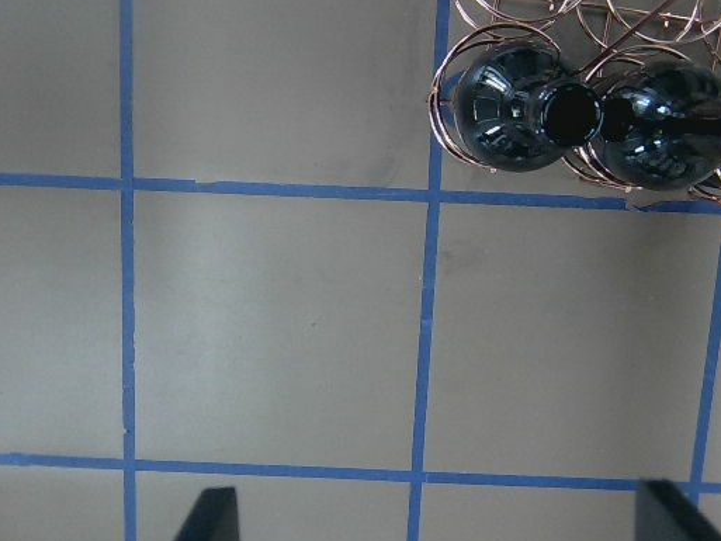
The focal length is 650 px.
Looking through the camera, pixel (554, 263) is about 20.6 inches away.
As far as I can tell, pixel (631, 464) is 21.7 inches from the camera.
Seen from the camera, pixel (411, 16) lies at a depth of 19.5 inches.
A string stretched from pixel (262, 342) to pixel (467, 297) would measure 6.8 inches.
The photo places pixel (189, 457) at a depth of 22.2 inches.
